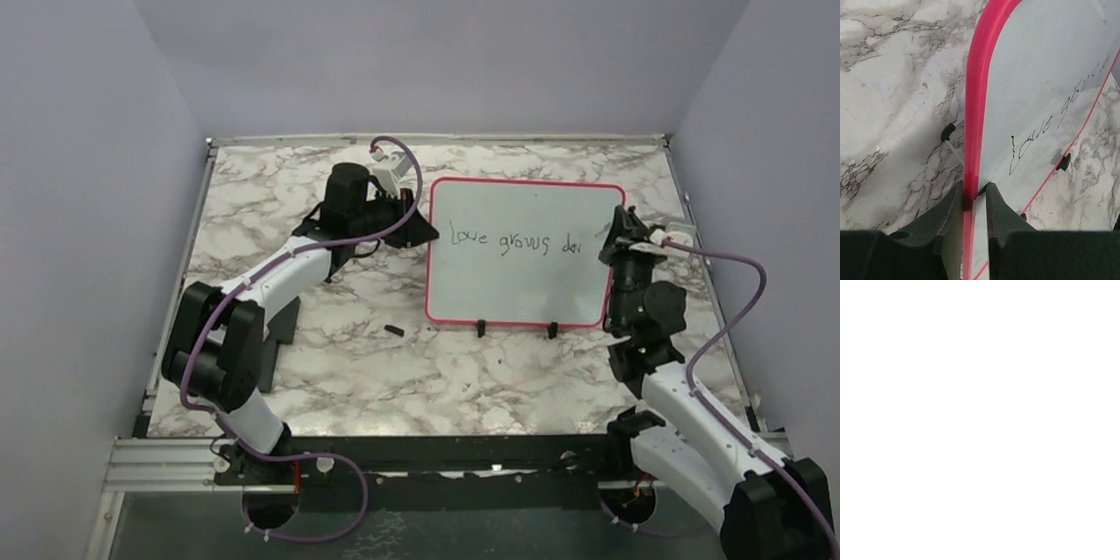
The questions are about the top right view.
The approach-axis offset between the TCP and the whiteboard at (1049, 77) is 4.9 cm.
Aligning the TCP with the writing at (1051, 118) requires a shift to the right.
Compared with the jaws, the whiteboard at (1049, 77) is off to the right.
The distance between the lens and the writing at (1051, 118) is 20.8 cm.
